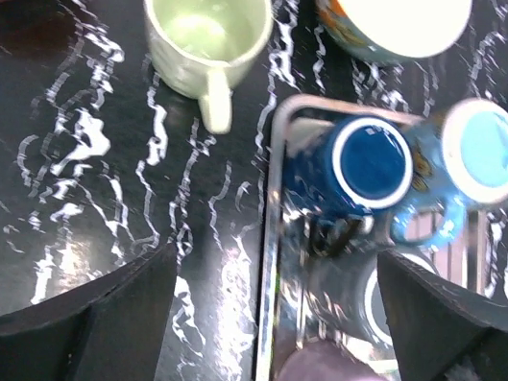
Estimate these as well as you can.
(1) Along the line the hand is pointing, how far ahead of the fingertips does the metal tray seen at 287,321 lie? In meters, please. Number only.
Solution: 0.064
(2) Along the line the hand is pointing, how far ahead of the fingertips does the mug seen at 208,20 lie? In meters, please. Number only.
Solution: 0.241
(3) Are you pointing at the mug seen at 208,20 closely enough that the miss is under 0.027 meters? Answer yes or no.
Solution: No.
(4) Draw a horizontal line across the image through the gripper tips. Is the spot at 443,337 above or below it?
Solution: Below.
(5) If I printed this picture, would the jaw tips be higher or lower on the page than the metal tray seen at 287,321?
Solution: Higher.
